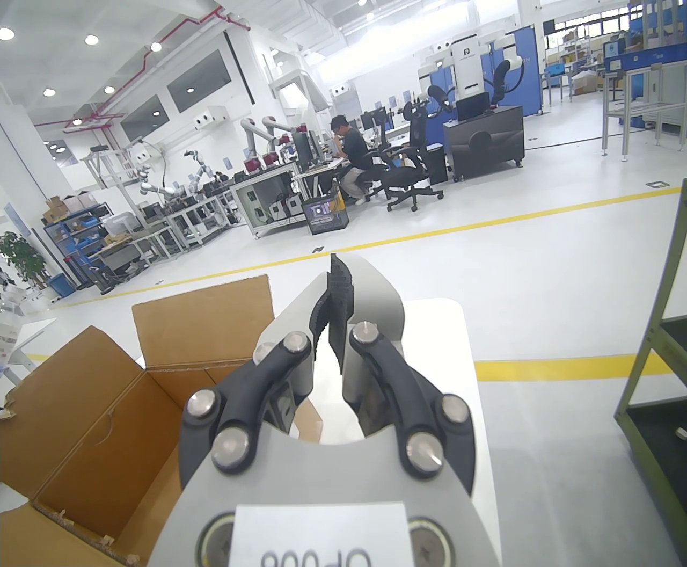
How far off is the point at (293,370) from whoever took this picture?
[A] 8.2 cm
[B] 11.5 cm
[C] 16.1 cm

A

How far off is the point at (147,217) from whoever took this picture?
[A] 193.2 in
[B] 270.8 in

A

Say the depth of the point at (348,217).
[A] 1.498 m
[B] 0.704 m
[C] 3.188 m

C

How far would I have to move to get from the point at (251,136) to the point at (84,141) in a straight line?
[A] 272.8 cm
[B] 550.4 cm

B

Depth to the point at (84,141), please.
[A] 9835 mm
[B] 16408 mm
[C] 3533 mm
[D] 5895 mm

D

